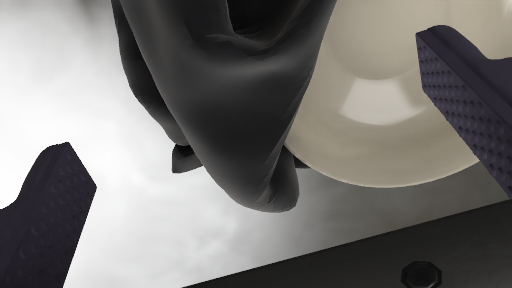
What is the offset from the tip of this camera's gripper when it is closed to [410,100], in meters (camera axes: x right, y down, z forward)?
(0.089, -0.015, 0.115)

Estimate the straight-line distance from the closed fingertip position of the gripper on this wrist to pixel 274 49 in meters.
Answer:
0.029

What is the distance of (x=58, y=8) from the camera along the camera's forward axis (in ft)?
0.793

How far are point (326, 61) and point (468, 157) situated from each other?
0.088 m

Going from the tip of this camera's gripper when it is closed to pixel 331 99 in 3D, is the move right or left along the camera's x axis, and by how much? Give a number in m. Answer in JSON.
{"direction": "right", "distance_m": 0.044}

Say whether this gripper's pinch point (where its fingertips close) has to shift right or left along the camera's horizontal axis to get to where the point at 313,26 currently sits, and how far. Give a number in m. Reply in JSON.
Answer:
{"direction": "right", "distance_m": 0.024}

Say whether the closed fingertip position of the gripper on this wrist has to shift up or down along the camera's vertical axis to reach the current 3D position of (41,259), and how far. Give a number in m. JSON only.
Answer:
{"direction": "down", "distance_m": 0.038}

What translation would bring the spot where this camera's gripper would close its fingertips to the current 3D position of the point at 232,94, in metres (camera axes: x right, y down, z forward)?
(-0.006, -0.010, 0.038)

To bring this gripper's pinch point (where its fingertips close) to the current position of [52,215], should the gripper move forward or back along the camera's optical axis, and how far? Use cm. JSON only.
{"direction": "back", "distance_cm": 2.2}

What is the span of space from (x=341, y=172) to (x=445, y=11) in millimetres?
99

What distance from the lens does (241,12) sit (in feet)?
0.638

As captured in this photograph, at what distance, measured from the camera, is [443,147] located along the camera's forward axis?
257 millimetres

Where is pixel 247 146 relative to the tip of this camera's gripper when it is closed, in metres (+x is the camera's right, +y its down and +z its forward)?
(0.000, 0.010, 0.050)

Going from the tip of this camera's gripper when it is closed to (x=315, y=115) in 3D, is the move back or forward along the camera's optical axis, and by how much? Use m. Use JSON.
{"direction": "forward", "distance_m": 0.105}

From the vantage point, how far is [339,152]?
0.253 meters

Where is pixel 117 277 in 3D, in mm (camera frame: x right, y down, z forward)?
(-100, 96, 347)

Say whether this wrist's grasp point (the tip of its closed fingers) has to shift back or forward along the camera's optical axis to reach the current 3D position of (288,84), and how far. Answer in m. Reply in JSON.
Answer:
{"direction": "forward", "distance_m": 0.034}

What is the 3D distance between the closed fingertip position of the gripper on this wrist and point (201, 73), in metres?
0.035

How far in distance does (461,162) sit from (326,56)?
0.089 meters

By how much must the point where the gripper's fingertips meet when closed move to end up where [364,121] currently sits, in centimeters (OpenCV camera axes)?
(6.4, -0.3, 11.5)
